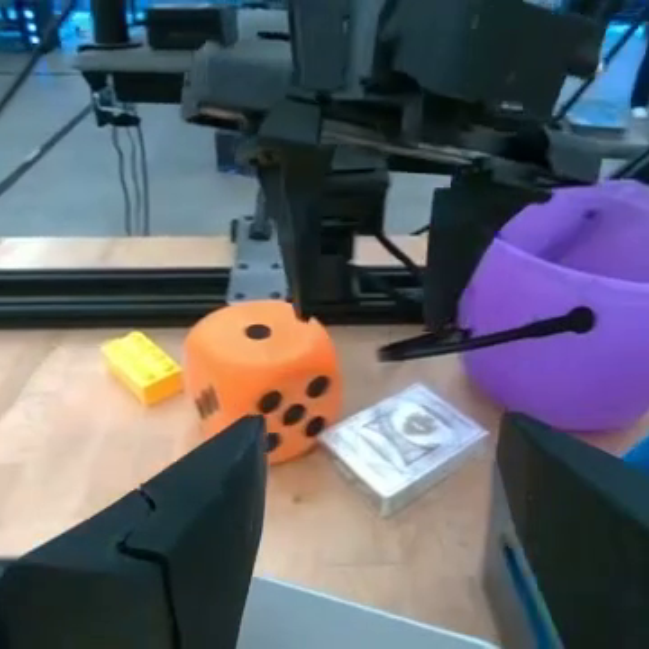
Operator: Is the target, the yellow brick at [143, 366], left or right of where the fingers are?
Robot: Left.
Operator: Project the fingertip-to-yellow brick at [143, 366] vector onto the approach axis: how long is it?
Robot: 29.7 cm.
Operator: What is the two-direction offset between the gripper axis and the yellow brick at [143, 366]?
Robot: Left: 14.5 cm and down: 11.6 cm.
